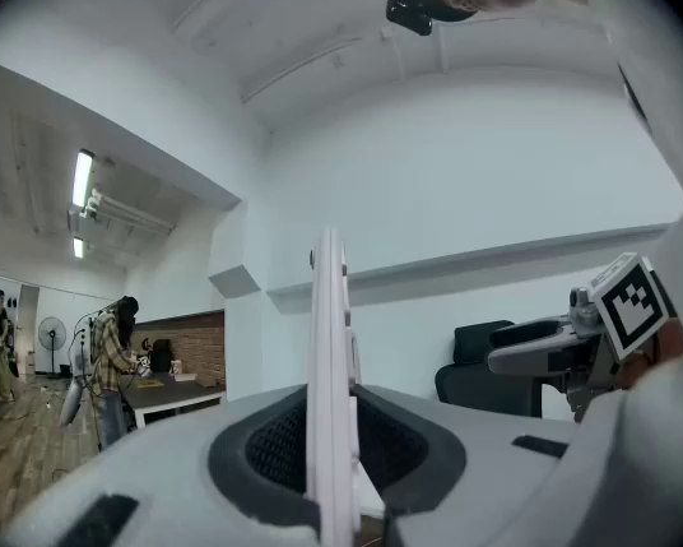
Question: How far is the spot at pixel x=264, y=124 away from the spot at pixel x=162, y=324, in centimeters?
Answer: My estimate is 306.3 cm.

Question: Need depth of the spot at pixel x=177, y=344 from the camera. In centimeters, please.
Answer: Around 187.8 cm.

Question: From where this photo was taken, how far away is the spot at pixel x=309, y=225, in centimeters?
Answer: Depth: 117.0 cm.

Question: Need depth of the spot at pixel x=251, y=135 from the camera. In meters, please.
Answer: It's about 1.452 m away.

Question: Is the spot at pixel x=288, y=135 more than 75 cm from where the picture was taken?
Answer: yes

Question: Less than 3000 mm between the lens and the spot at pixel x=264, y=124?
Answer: yes

